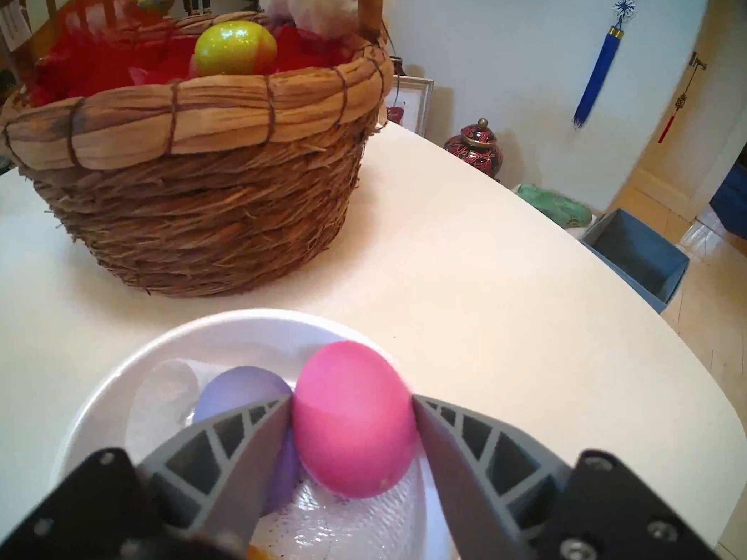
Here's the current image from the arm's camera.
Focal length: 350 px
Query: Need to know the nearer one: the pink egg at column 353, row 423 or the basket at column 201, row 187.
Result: pink egg
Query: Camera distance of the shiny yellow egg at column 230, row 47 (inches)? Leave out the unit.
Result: 6.4
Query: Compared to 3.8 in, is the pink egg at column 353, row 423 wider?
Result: Nope.
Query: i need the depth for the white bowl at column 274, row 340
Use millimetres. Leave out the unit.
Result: 152
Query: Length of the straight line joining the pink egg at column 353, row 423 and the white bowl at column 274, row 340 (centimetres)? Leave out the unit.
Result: 6.1
